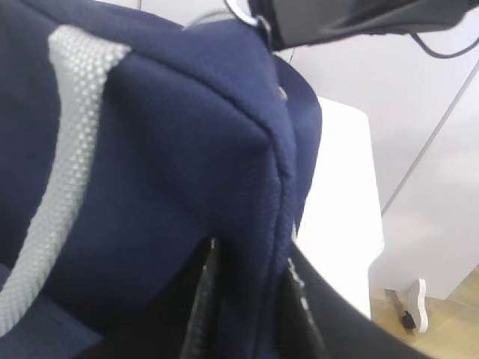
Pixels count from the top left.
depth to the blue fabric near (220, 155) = 103 mm.
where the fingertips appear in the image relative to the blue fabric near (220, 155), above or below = Below.
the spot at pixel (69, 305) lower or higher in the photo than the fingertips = Lower.
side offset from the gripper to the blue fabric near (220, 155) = 8 mm to the left.
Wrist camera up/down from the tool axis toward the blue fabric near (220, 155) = Up.
